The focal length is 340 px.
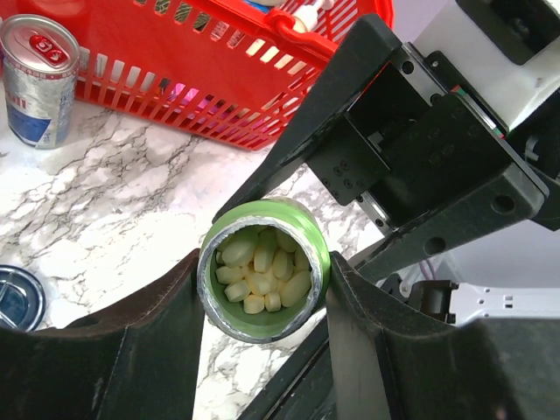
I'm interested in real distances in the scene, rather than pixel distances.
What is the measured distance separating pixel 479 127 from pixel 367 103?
0.06m

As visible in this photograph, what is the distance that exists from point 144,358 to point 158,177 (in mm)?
380

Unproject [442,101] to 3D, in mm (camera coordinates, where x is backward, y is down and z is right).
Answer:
(-146, -48, 68)

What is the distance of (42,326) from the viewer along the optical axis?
318 mm

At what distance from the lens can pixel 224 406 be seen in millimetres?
392

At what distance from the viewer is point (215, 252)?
12.6 cm

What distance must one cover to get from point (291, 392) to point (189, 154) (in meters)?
0.34

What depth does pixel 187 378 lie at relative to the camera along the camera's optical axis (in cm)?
10.9

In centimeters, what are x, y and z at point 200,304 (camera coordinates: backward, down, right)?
(-12.6, 3.3, -3.0)

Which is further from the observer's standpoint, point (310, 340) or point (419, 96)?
point (310, 340)

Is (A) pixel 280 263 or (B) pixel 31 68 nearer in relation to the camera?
(A) pixel 280 263

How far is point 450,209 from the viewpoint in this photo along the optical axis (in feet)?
0.49

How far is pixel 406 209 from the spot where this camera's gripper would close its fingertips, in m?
0.09

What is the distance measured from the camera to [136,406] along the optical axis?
0.07 metres

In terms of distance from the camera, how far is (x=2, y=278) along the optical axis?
0.30 metres

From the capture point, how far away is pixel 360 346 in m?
0.08

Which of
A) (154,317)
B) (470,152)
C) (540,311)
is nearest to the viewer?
(154,317)

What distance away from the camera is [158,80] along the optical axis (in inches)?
13.72

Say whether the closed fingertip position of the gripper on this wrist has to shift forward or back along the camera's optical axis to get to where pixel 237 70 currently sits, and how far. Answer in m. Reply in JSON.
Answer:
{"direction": "forward", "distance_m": 0.181}

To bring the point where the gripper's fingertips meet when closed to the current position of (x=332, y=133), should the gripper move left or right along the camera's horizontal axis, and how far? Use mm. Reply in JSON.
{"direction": "right", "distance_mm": 35}

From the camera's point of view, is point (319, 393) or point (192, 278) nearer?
point (192, 278)

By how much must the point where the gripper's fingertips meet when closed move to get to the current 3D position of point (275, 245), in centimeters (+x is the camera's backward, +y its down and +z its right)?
(1.8, -0.7, 0.4)

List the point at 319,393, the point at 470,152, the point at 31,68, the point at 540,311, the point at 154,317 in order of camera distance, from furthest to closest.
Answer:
the point at 319,393, the point at 540,311, the point at 31,68, the point at 470,152, the point at 154,317

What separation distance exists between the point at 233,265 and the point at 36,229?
1.016 feet

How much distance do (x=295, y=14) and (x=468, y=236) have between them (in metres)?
0.39

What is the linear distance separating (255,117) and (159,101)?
0.365 ft

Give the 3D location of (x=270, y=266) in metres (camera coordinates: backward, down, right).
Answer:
(-0.128, 0.020, -0.004)
